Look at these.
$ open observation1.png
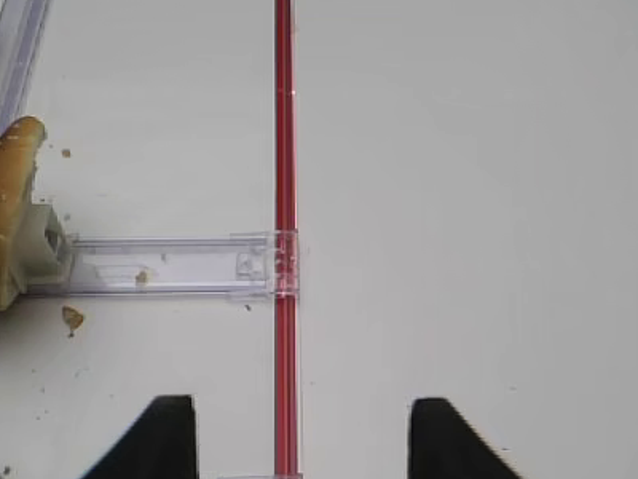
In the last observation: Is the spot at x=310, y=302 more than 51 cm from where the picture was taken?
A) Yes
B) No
B)
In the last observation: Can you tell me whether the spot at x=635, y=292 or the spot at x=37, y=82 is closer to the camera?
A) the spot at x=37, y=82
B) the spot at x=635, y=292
B)
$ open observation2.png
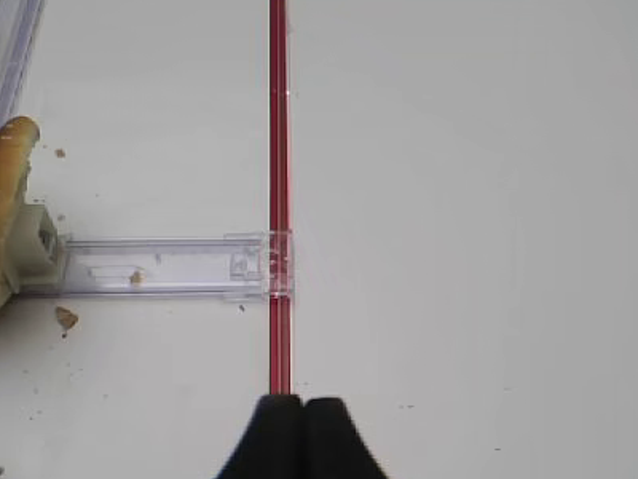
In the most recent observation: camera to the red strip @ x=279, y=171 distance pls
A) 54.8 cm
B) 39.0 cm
B)
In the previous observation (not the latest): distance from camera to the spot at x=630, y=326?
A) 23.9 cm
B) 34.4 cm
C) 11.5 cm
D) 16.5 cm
B)
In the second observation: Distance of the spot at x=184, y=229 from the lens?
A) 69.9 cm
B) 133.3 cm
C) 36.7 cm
C)
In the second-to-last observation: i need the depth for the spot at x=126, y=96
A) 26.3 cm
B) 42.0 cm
B)
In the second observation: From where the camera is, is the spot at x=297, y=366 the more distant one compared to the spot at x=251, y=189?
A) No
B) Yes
A)
